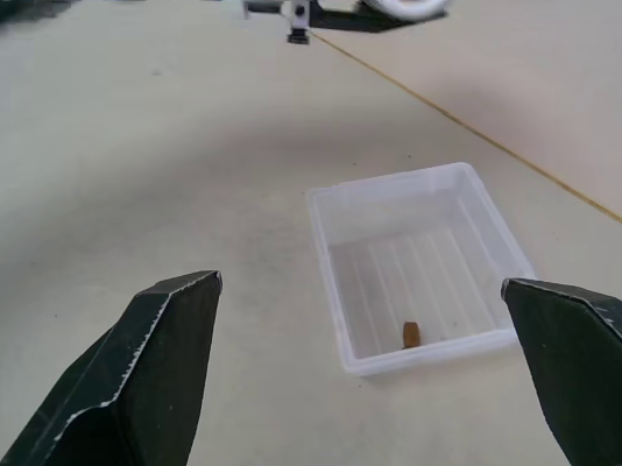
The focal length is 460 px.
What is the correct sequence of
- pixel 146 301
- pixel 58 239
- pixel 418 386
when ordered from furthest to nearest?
pixel 58 239 → pixel 418 386 → pixel 146 301

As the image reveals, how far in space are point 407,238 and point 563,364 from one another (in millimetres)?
212

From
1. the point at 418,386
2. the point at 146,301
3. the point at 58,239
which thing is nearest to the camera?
the point at 146,301

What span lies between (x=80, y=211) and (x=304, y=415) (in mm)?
223

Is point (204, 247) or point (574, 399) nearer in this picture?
point (574, 399)

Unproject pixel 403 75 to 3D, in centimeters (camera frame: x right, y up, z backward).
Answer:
(8.3, 14.0, -40.8)

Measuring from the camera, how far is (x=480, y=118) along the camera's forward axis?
14.26 inches

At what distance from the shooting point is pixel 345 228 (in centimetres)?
29.9

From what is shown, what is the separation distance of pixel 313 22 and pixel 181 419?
218 mm

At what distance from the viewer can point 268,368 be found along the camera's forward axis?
243 mm

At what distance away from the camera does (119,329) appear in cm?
6.9

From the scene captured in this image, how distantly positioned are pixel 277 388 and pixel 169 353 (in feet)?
0.57

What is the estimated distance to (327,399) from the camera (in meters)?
0.23

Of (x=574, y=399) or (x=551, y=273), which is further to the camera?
(x=551, y=273)

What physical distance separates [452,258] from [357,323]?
0.240 ft

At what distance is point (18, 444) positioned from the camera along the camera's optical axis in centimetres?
5.7

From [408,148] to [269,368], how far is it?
0.641 ft

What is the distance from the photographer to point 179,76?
1.422 feet

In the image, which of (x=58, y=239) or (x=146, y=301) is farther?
(x=58, y=239)

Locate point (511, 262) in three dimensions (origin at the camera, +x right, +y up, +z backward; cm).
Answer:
(11.1, -1.6, -24.9)

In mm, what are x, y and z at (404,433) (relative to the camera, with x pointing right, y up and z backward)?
(45, -96, -215)

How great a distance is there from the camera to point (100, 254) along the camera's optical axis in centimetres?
30.8

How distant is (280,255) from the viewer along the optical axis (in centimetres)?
29.3
